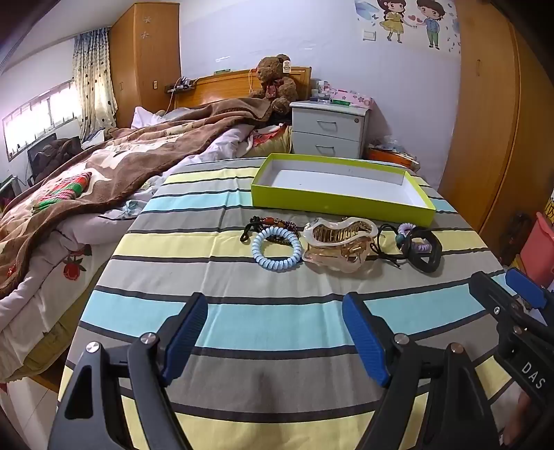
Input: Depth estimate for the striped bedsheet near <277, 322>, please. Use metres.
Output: The camera is 0.169 m from the striped bedsheet near <277, 322>.
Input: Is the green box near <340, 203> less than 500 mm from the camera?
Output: yes
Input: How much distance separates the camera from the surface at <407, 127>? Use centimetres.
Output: Close to 109.3 cm.
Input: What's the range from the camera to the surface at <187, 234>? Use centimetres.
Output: Looks like 25.7 cm.
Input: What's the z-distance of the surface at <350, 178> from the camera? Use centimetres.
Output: Its depth is about 37.9 cm.
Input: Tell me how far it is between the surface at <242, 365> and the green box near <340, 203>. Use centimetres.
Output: I'd say 22.4 cm.
